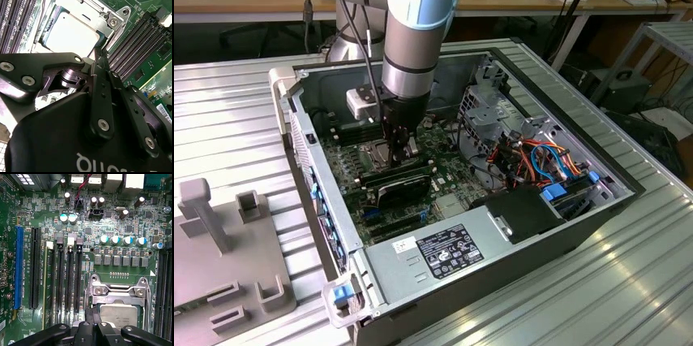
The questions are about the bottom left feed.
In camera coordinates, the thin metal cpu cover at column 118, row 292 has a depth of one hundred sixty millimetres.
The 3D distance between pixel column 108, row 340 and the thin metal cpu cover at column 118, row 292 comes to seventy-nine millimetres.
The 3D distance between pixel column 143, row 237 and pixel column 84, row 203 comes to seventy-four millimetres.
In camera coordinates, pixel column 61, row 328 has a depth of one hundred one millimetres.
Pixel column 61, row 328 and pixel column 95, row 284 are sixty-nine millimetres apart.
The actual distance between pixel column 138, row 325 and pixel column 26, row 252 is close to one hundred fifty-four millimetres.
